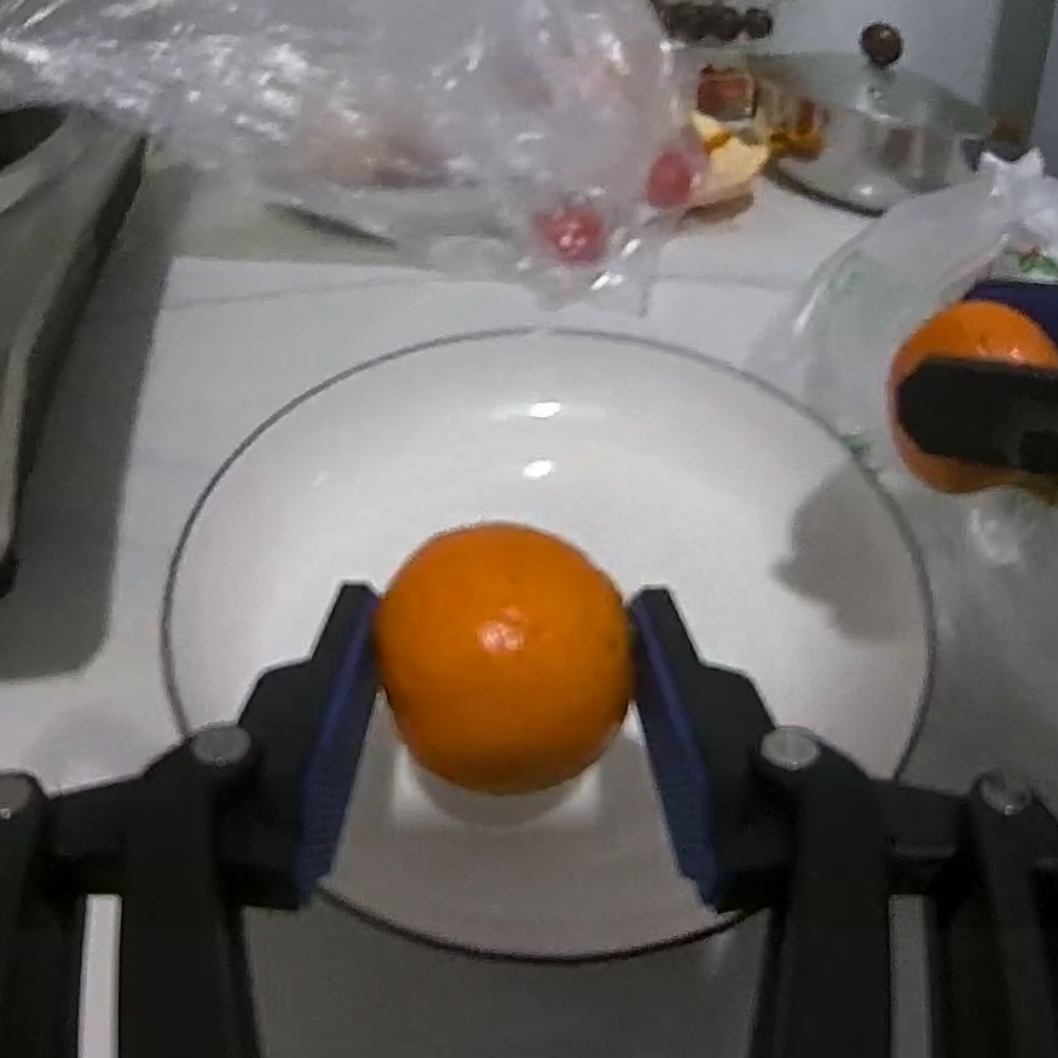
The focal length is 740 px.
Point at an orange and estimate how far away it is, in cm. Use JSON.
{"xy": [501, 632], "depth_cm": 10.0}
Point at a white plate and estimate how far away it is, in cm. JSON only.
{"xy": [675, 468], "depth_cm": 21.4}
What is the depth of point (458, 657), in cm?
9.9
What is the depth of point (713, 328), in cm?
29.5
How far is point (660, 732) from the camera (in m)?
0.09
